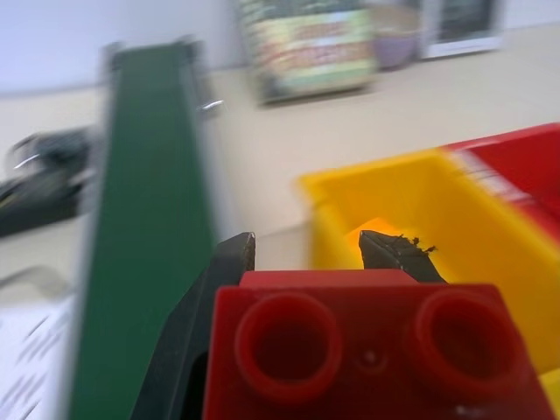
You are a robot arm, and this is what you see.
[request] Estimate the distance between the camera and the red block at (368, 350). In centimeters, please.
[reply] 5.9 cm
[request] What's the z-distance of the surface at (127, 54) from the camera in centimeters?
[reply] 45.9 cm
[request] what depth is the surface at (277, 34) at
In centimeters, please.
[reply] 46.5 cm
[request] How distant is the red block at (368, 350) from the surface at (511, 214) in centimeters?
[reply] 19.9 cm
